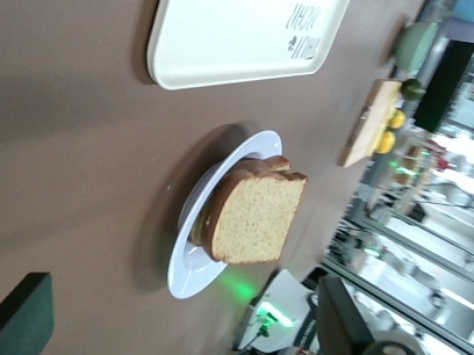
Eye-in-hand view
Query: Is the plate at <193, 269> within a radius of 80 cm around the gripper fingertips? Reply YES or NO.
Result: YES
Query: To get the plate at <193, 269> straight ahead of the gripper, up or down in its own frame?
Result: down
